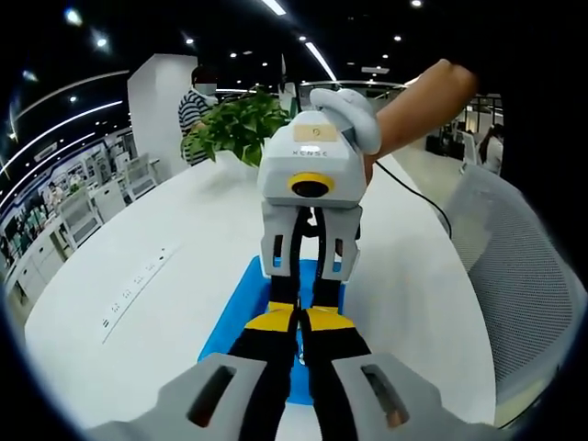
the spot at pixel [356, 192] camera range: 126 mm.
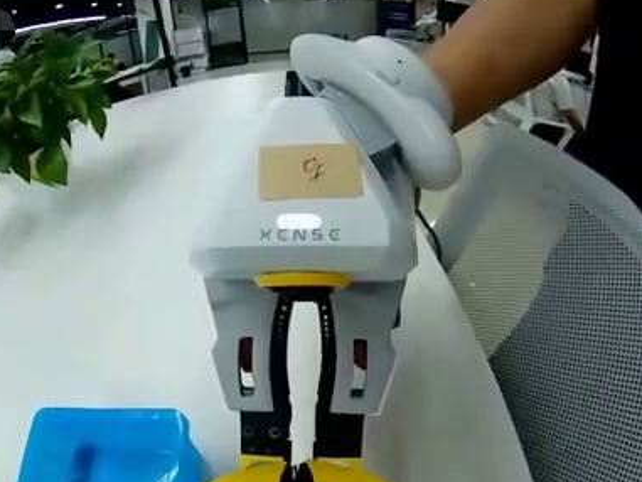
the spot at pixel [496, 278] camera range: 332 mm.
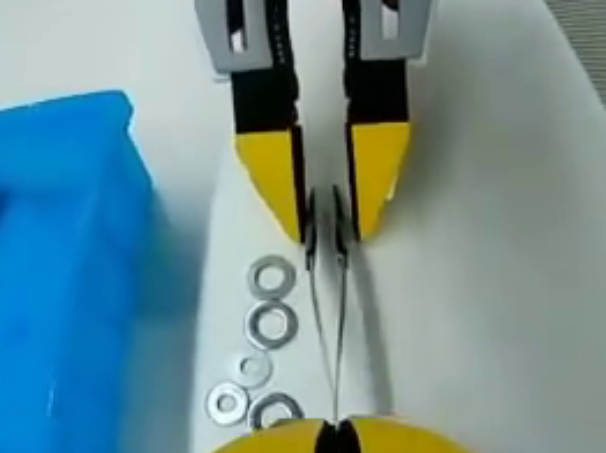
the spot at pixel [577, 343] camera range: 161 mm.
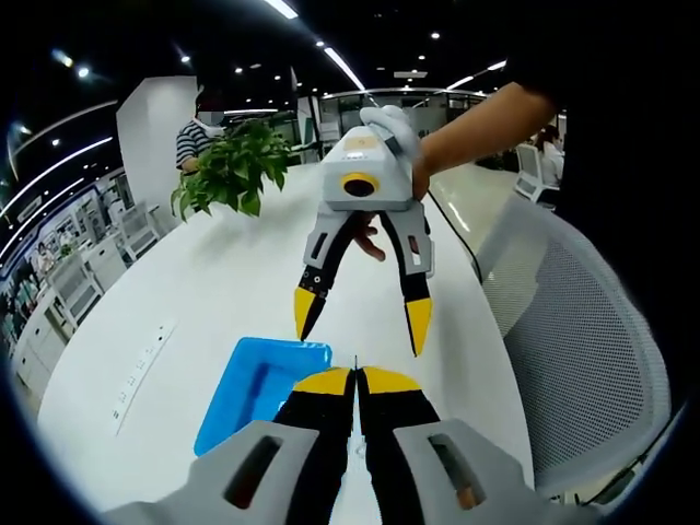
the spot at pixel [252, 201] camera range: 580 mm.
